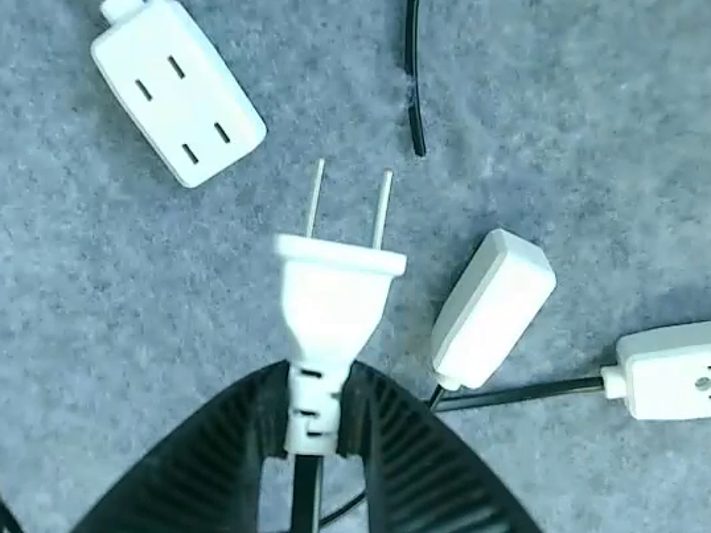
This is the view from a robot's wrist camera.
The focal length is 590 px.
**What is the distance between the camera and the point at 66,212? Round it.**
I'd say 21 centimeters.

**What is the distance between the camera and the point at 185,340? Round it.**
I'd say 22 centimeters.

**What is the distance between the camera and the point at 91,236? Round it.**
I'd say 21 centimeters.

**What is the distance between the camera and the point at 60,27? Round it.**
I'd say 19 centimeters.

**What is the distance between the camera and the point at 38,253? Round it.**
I'd say 21 centimeters.

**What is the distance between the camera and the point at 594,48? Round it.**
I'd say 19 centimeters.

